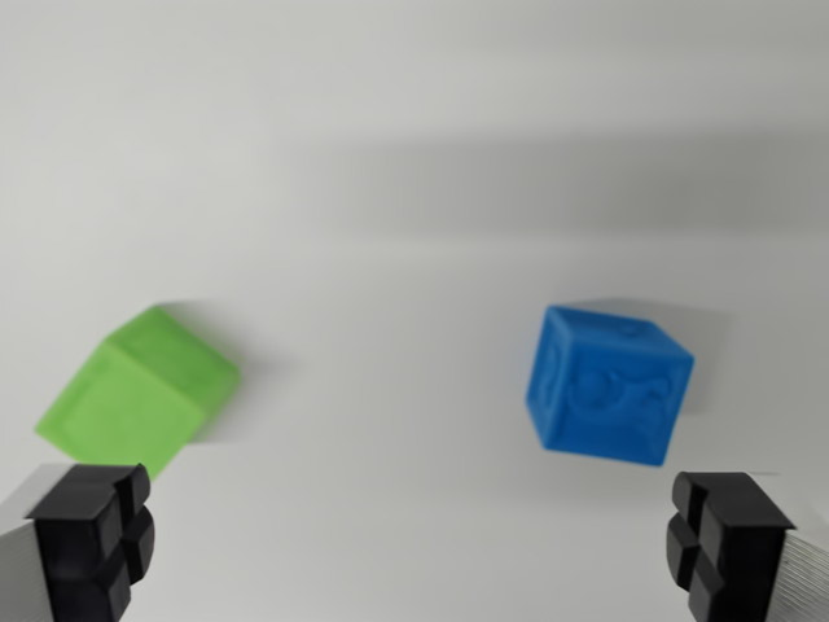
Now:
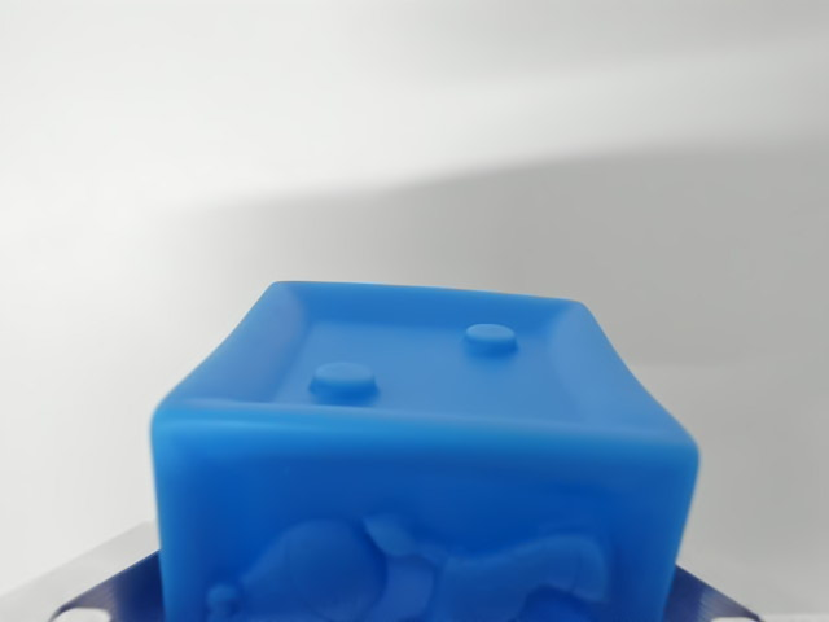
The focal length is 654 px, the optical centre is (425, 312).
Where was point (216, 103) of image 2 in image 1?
[502, 228]
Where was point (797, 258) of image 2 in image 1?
[806, 346]
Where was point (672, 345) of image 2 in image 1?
[731, 388]
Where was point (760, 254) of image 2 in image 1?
[787, 342]
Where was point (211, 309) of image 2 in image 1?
[471, 339]
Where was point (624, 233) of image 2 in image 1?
[714, 322]
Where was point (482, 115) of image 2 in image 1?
[646, 251]
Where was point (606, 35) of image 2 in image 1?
[720, 217]
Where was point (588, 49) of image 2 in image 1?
[709, 223]
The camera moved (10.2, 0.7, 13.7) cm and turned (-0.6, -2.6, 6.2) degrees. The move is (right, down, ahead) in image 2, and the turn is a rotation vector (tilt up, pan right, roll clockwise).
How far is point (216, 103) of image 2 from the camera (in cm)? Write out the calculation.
Match in image 1: (502, 228)
Lens distortion: small
Corrected for the turn = (502, 228) rotated by (0.6, 2.6, -6.2) degrees = (522, 211)
Disparity in x = 522 - 216 = 306 px
Pixels from centre = 522 - 425 = 97 px
Depth = (focal length * move right - pixels from centre * move ahead) / disparity = (654 * 10.2 - 97 * 13.7) / 306 = (6670.8 - 1328.9) / 306 = 5341.9 / 306 = 17.5 cm
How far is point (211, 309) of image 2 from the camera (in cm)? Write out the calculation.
Match in image 1: (471, 339)
Lens distortion: small
Corrected for the turn = (471, 339) rotated by (0.6, 2.6, -6.2) degrees = (503, 326)
Disparity in x = 503 - 211 = 292 px
Pixels from centre = 503 - 425 = 78 px
Depth = (focal length * move right - pixels from centre * move ahead) / disparity = (654 * 10.2 - 78 * 13.7) / 292 = (6670.8 - 1068.6) / 292 = 5602.2 / 292 = 19.2 cm
